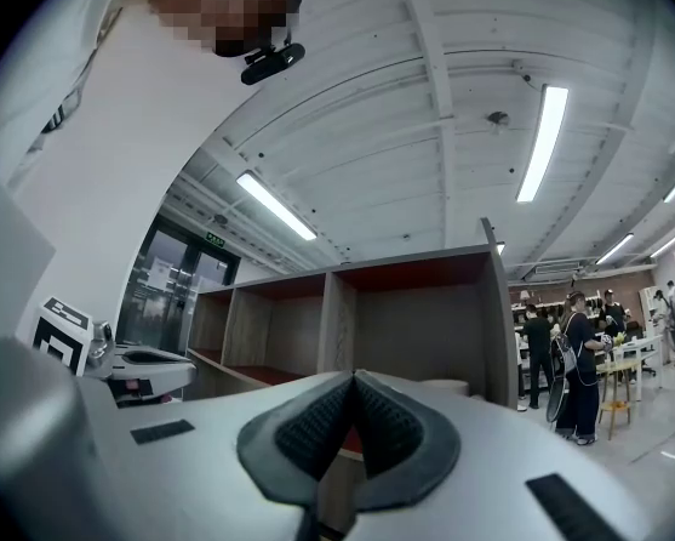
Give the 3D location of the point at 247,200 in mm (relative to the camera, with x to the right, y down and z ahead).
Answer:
(-1258, -973, 2386)

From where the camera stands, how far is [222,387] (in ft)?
1.831

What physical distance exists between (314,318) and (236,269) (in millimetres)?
3777

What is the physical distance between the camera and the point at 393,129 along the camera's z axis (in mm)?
1383

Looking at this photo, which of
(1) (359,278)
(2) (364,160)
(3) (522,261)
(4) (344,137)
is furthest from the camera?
(3) (522,261)

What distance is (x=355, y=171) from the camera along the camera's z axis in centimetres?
189.4

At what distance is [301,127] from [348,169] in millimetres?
649

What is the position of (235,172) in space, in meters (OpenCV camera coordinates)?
(-1.103, -1.046, 1.743)

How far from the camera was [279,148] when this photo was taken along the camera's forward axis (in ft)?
5.562

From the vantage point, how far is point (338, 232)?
3.005m

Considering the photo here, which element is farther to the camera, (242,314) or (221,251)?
(221,251)

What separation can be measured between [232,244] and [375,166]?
280.6cm

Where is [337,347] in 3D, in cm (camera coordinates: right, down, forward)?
(-0.1, 12.8, 28.8)

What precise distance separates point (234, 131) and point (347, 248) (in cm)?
248.4

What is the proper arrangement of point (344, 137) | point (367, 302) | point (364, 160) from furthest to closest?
point (364, 160) → point (344, 137) → point (367, 302)

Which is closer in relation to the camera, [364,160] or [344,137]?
[344,137]

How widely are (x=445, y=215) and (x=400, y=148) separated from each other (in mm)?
1038

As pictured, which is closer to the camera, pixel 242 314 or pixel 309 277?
pixel 309 277

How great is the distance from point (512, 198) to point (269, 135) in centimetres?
291.9

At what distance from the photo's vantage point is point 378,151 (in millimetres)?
1620

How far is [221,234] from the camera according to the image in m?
3.018

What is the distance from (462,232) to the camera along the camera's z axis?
8.162 feet

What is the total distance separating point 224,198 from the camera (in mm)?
2341
